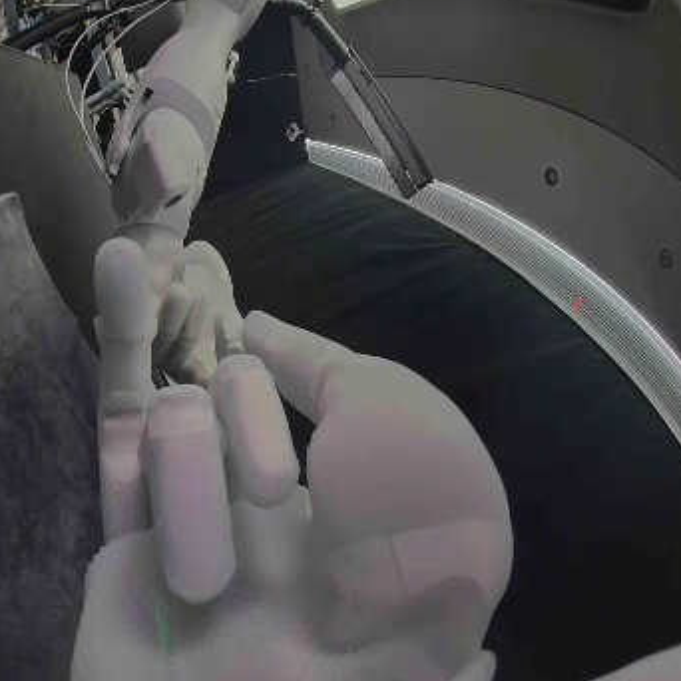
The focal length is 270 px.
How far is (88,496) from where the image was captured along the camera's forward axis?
0.14 meters

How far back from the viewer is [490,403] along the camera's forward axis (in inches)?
38.36

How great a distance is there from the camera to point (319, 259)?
5.075ft

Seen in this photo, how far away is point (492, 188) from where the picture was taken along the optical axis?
1.31 metres

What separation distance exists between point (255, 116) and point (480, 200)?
213.3 cm

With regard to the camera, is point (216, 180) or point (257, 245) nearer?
point (257, 245)

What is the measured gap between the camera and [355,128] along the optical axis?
2030mm

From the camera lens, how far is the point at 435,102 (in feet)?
4.52

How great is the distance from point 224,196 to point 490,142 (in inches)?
87.91

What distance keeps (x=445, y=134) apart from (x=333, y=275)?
3.287 feet

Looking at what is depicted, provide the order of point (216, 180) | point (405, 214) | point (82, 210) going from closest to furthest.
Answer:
point (82, 210) < point (405, 214) < point (216, 180)

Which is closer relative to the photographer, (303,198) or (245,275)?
(245,275)

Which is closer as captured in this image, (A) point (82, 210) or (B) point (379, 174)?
(A) point (82, 210)

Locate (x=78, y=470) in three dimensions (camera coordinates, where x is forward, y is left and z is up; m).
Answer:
(0.134, 0.205, -0.080)

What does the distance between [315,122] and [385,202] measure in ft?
3.91

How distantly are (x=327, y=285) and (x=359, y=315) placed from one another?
0.806 feet

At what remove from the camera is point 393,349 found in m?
1.15

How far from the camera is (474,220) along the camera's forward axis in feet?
4.83

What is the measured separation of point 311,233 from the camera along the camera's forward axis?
5.638 ft

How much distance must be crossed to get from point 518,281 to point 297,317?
1241 millimetres

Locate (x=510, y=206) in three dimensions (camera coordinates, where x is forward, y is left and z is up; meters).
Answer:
(1.257, -0.936, 0.592)

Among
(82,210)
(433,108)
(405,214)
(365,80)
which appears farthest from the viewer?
(405,214)

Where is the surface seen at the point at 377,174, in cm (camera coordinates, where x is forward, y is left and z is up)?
(199.2, -31.0, 105.6)
